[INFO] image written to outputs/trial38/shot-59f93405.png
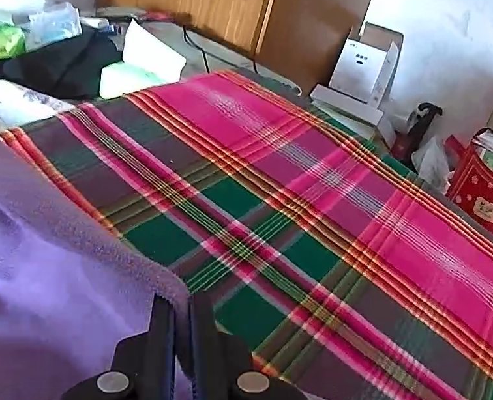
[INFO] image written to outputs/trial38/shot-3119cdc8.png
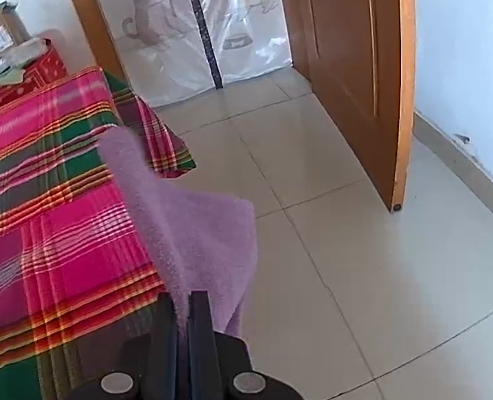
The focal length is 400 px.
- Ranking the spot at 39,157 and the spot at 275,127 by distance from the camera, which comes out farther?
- Of the spot at 39,157 and the spot at 275,127, the more distant from the viewpoint is the spot at 275,127.
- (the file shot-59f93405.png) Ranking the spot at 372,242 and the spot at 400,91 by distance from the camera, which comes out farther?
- Of the spot at 372,242 and the spot at 400,91, the more remote from the camera is the spot at 400,91.
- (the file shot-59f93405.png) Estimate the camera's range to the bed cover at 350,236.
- The distance between the lens and the bed cover at 350,236 is 327 millimetres.
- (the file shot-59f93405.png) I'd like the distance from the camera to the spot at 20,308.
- The depth at the spot at 20,308 is 178 millimetres.
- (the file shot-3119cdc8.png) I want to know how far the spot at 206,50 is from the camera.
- The distance from the camera to the spot at 206,50 is 1762 millimetres.
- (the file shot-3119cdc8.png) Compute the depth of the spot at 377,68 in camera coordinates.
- From where the picture was taken, the spot at 377,68 is about 977 millimetres away.
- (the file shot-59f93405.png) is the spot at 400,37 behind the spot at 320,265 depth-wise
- yes
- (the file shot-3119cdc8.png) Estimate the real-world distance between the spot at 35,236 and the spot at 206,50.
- The spot at 35,236 and the spot at 206,50 sit about 1649 millimetres from each other.
